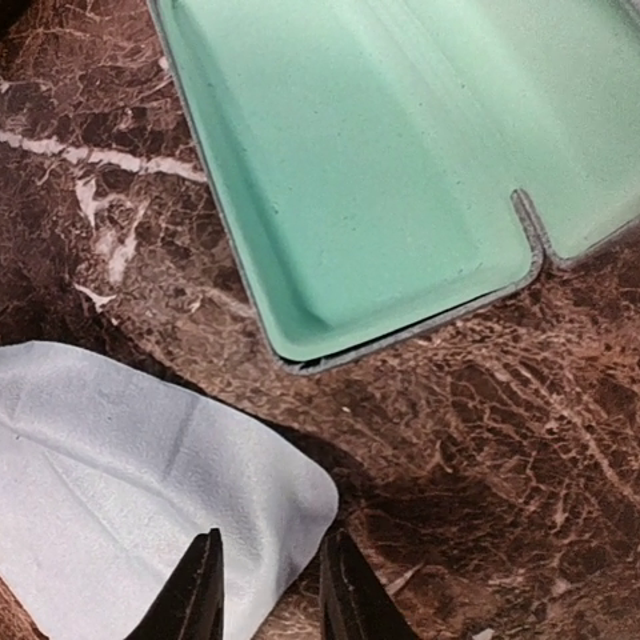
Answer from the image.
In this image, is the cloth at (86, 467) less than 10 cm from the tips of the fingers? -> yep
